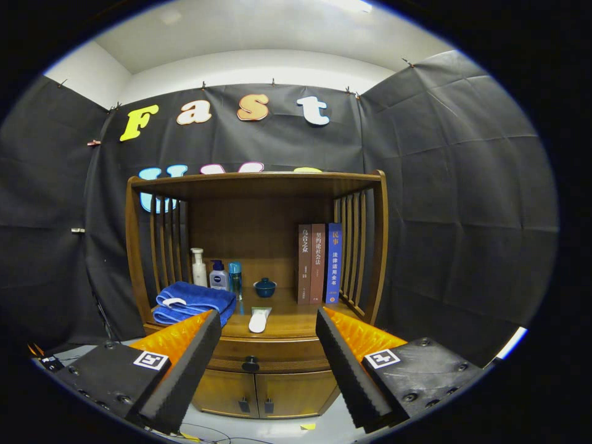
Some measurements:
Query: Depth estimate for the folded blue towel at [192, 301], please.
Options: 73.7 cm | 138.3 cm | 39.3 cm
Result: 39.3 cm
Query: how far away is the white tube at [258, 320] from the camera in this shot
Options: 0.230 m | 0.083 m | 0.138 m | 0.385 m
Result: 0.385 m
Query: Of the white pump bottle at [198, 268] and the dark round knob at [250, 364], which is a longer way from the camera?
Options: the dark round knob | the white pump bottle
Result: the white pump bottle
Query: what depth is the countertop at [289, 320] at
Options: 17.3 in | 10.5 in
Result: 17.3 in
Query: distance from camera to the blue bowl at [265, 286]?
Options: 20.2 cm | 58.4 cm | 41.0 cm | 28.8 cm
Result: 58.4 cm
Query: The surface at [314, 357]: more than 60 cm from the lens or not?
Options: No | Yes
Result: No
